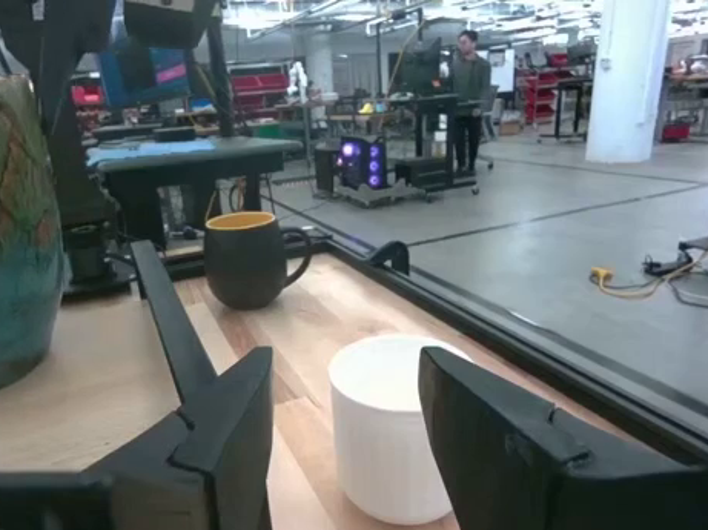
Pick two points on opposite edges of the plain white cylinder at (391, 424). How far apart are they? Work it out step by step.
Real size ≈ 11.9 cm
Edges: (379, 519), (403, 333)
Apparent size = sqrt((403 - 379)^2 + (519 - 333)^2) = 188 px
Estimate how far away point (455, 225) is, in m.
3.935
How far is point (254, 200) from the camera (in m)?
1.510
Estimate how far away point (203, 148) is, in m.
1.333
